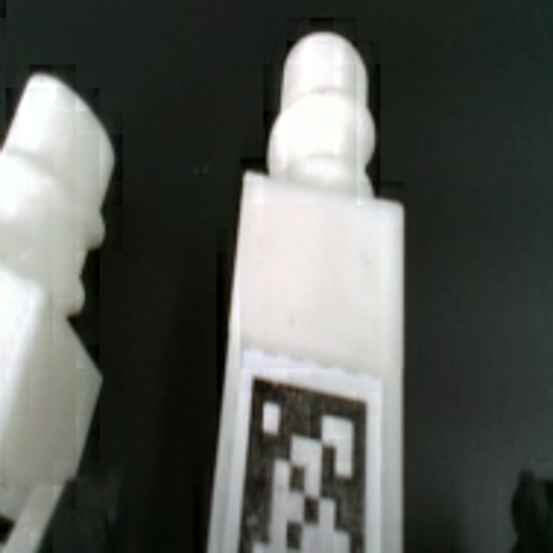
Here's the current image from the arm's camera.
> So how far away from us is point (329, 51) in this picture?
105 mm
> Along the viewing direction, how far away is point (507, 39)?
137 mm
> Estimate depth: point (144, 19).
135 mm
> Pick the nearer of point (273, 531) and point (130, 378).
point (273, 531)
